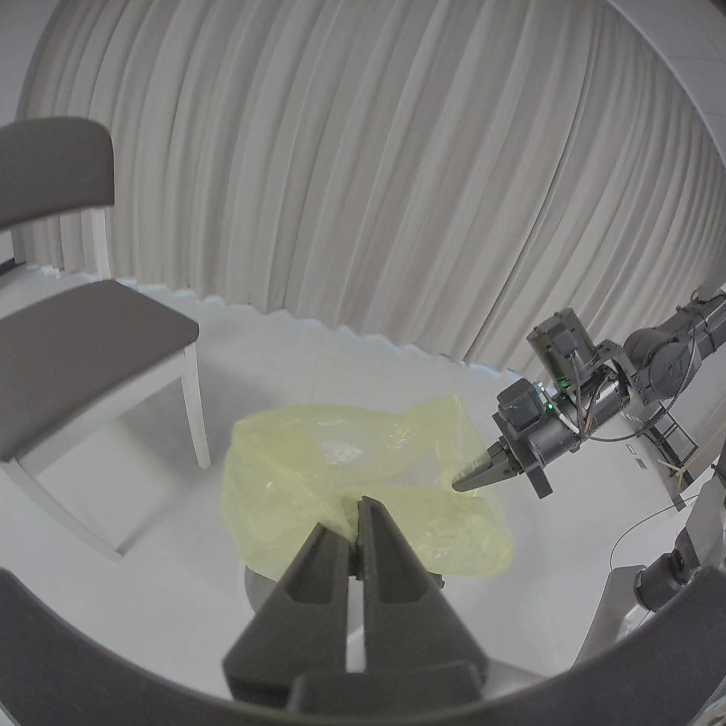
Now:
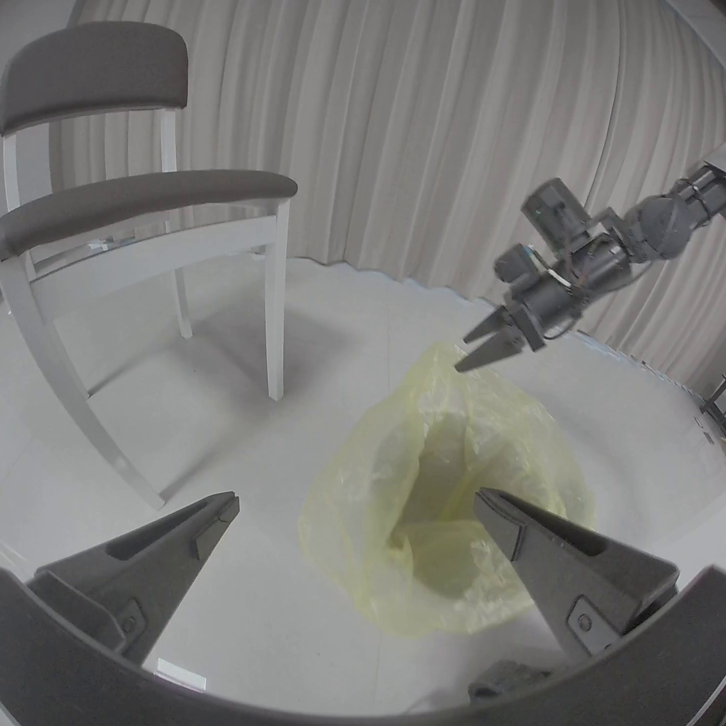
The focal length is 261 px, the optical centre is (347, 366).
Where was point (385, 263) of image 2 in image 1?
[321, 313]
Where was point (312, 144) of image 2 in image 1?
[255, 199]
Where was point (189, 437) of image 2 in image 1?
[140, 498]
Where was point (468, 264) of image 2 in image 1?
[398, 315]
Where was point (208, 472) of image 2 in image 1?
[155, 527]
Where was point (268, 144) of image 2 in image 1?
[214, 196]
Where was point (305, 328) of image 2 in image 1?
[236, 391]
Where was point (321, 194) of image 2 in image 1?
[262, 248]
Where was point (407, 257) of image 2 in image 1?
[341, 310]
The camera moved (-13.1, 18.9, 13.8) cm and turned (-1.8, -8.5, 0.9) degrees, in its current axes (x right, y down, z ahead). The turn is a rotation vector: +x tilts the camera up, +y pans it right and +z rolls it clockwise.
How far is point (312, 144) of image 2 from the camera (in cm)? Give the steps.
Same point in image 1: (255, 199)
Lens distortion: too large to triangulate
Depth by eye: about 96.4 cm
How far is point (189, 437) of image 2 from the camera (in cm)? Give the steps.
Same point in image 1: (140, 498)
Lens distortion: too large to triangulate
Depth by eye: about 46.1 cm
